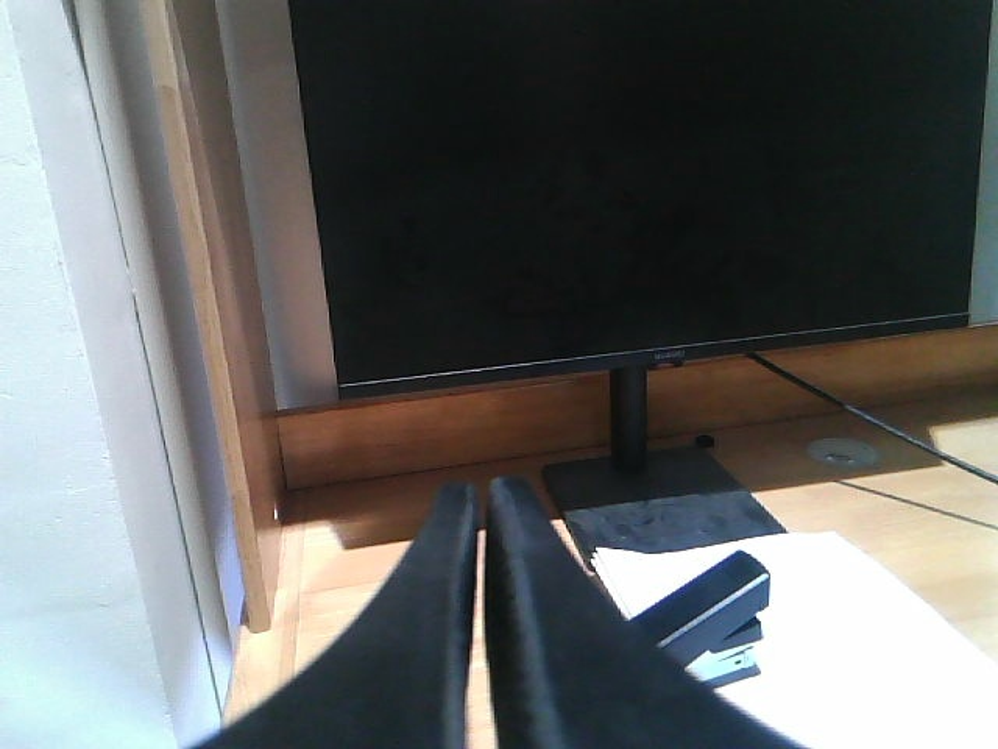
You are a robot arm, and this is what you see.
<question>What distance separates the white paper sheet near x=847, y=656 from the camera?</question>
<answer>475 millimeters</answer>
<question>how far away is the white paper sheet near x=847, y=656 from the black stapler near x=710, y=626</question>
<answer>89 millimeters</answer>
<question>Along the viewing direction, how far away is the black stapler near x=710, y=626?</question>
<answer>466 millimeters</answer>
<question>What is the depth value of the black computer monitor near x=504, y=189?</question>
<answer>585 millimeters</answer>
